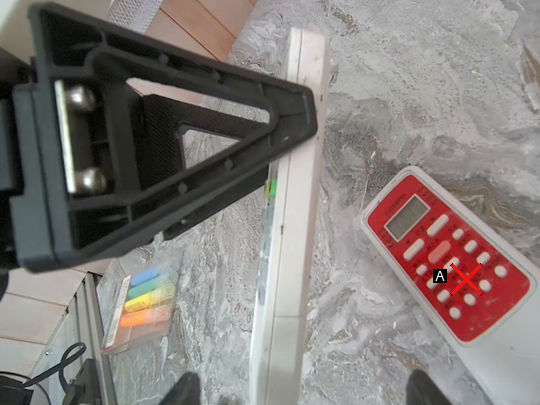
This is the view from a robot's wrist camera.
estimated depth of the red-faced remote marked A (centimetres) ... 17.0
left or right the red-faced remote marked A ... right
